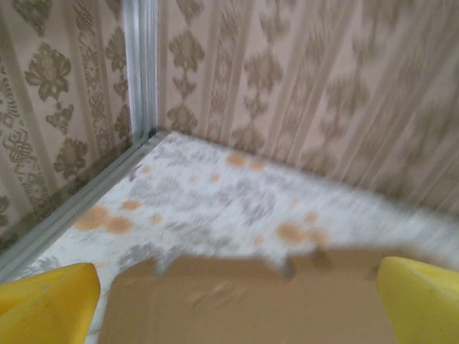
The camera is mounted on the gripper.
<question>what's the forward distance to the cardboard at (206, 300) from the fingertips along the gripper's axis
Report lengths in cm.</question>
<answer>~15.2 cm</answer>
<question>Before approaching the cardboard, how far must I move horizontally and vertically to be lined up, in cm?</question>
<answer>left: 3.2 cm, down: 19.8 cm</answer>
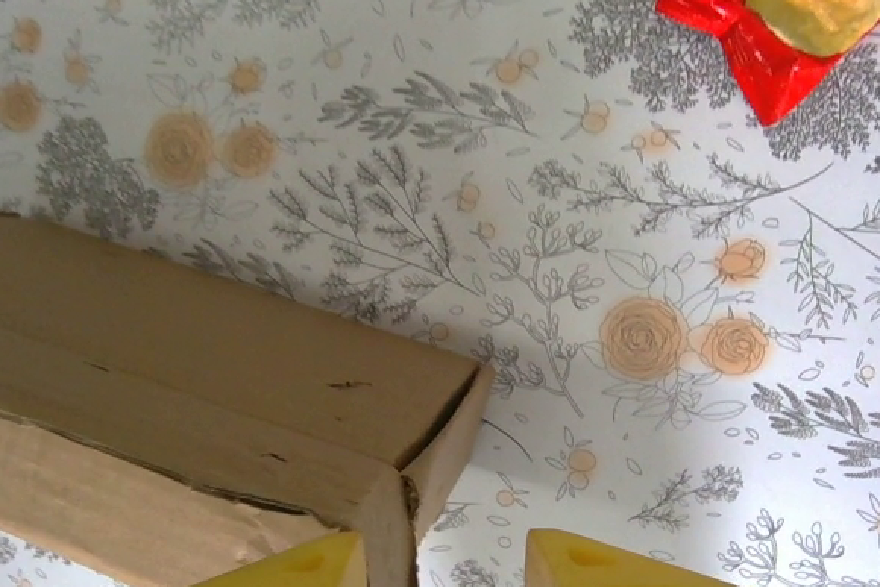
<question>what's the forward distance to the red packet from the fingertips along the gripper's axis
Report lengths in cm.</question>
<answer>~19.9 cm</answer>
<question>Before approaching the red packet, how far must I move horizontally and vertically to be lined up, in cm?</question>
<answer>right: 14.2 cm, up: 6.6 cm</answer>
